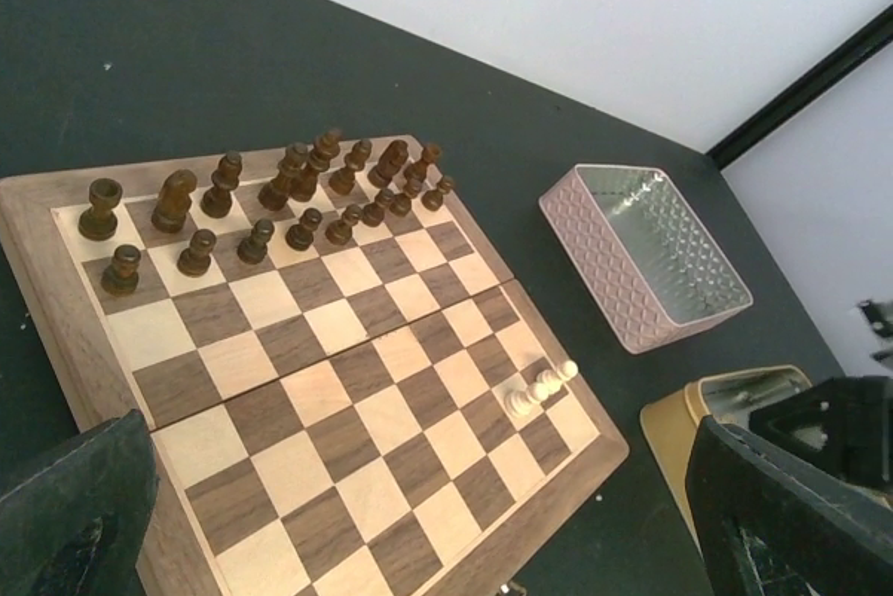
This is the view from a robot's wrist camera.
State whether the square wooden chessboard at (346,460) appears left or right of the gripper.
Left
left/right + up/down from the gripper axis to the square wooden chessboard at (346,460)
Left by 4 centimetres, down by 14 centimetres
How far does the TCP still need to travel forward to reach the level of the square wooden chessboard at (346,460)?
14 centimetres
